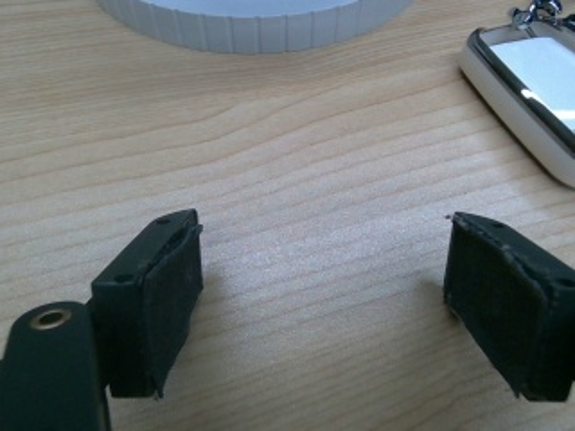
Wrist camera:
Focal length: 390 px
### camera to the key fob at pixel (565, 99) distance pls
Roughly 12.1 cm

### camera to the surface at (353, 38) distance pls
Roughly 15.8 cm

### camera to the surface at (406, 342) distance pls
Roughly 9.9 cm

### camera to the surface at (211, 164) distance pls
Roughly 12.6 cm

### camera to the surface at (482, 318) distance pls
Roughly 7.8 cm

